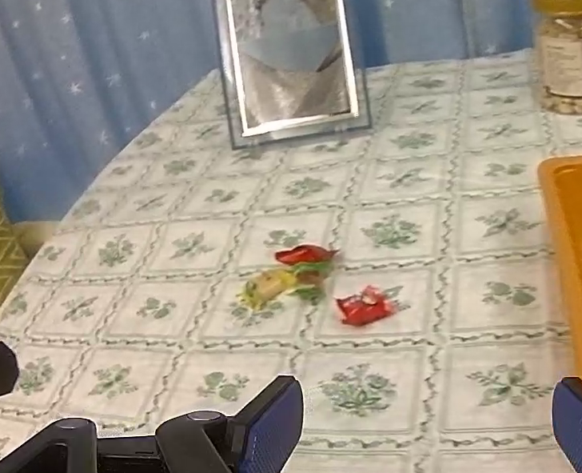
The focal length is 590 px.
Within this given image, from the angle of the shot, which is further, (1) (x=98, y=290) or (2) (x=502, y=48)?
(2) (x=502, y=48)

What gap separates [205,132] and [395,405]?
0.56 meters

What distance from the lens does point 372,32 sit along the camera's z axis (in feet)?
2.91

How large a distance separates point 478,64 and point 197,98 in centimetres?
43.6

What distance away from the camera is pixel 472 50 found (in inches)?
33.39

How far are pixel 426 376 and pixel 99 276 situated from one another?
37.0 centimetres

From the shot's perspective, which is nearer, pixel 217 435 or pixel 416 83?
pixel 217 435

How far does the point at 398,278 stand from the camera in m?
0.47

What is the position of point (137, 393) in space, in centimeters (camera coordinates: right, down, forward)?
(-12.3, 11.8, 44.3)

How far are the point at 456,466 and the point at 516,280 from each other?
16.5cm

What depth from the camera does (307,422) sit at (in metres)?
0.38

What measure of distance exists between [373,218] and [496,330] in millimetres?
183

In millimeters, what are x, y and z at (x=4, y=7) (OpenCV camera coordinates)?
(-623, -463, 1090)

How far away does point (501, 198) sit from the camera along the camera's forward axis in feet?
1.67

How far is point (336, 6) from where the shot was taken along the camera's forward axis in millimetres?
656

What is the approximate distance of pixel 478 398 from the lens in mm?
346

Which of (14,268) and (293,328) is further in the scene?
(14,268)

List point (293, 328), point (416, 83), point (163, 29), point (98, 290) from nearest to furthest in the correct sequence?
point (293, 328), point (98, 290), point (416, 83), point (163, 29)

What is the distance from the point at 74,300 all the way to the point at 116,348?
0.11 m

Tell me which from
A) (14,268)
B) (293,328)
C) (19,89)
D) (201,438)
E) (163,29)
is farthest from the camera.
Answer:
(19,89)

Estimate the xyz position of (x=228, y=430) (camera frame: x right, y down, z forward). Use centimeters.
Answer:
(-1.2, 3.3, 10.1)

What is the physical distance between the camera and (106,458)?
88 millimetres

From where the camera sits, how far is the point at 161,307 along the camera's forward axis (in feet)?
1.73
